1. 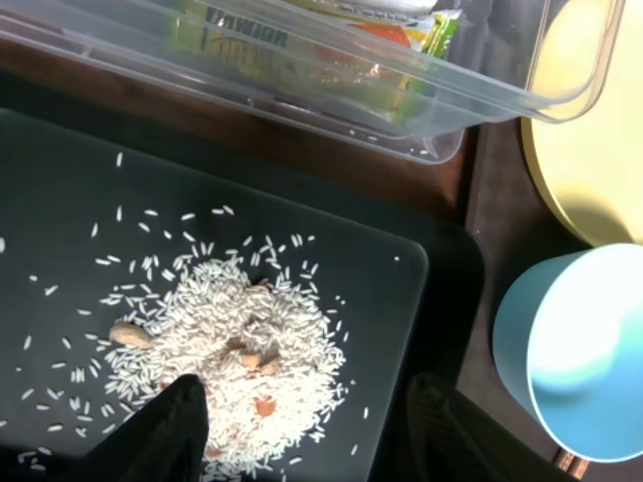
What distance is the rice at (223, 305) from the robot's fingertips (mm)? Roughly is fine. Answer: 140 millimetres.
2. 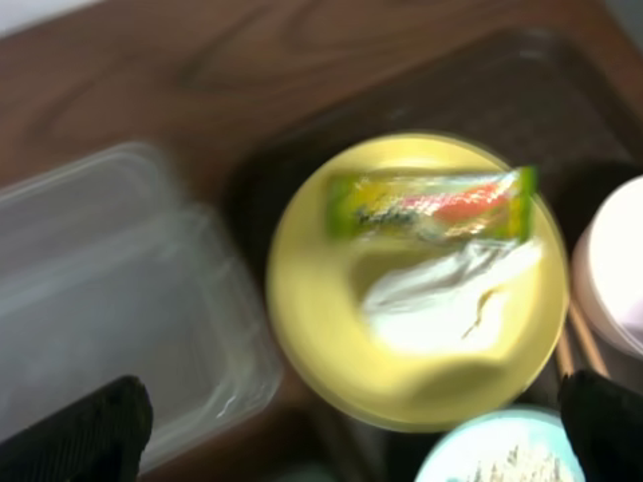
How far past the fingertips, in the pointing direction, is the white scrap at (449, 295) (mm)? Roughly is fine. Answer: 150 millimetres.
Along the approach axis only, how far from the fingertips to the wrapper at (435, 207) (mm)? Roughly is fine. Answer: 198 millimetres.
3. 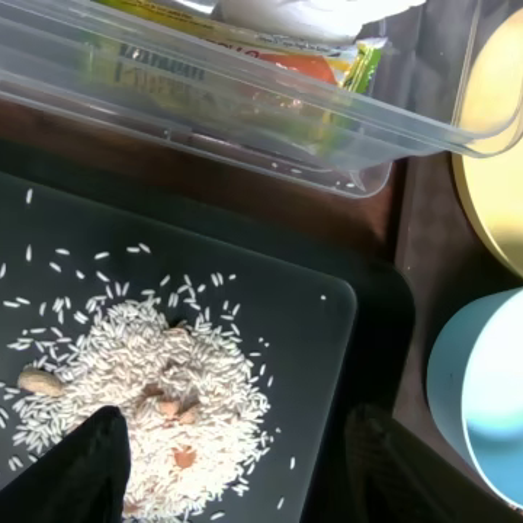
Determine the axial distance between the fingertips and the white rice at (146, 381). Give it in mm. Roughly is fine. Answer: 113 millimetres.
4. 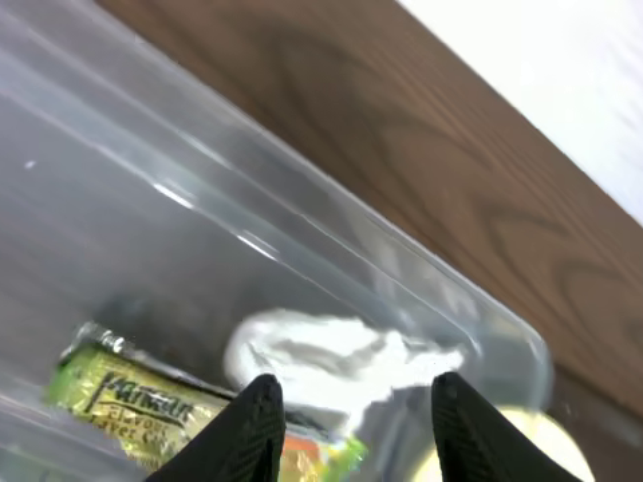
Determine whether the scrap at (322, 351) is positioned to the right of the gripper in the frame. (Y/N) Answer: N.
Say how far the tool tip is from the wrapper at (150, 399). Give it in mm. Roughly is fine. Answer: 135 millimetres.
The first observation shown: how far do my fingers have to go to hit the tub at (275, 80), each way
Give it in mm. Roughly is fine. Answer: Left 14 millimetres, up 49 millimetres, forward 164 millimetres.
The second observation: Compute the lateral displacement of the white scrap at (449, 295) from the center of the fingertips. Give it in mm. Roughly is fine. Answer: Right 59 millimetres.
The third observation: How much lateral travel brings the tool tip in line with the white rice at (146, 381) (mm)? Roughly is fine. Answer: Left 43 millimetres.
